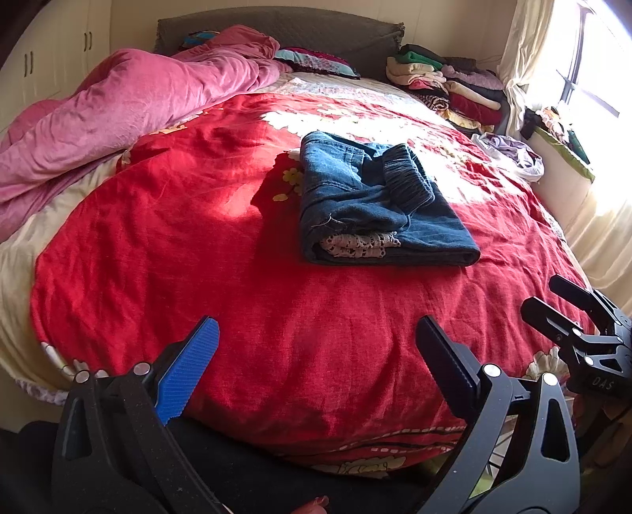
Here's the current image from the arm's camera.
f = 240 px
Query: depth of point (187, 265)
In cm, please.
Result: 18 cm
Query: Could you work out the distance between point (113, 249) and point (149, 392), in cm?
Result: 19 cm
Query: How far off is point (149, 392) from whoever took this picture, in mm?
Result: 57 mm
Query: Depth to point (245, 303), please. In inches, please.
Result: 7 in
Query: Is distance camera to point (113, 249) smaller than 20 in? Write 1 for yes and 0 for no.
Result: 1
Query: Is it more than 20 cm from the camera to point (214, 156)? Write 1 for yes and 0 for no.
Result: 1
